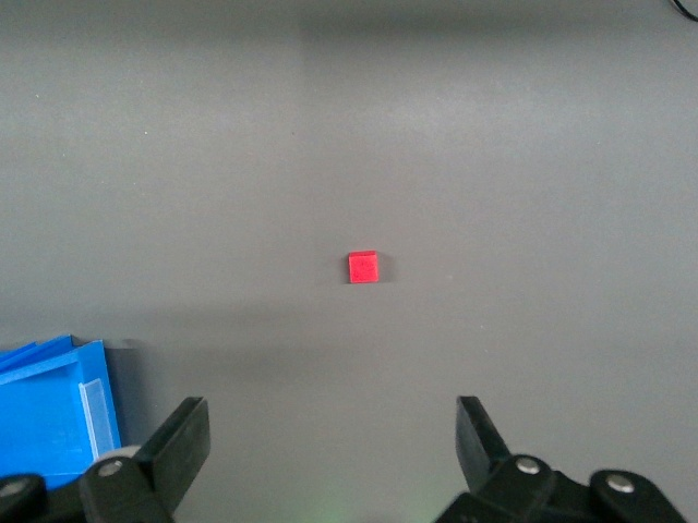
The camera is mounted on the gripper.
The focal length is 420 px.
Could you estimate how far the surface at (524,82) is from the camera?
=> Around 54.0 cm
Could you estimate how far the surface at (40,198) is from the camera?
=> Around 58.1 cm
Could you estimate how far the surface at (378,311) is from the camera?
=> Around 60.4 cm
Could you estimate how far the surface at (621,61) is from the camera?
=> Around 53.3 cm
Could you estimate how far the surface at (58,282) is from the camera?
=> Around 60.5 cm
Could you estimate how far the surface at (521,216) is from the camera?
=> Around 57.4 cm
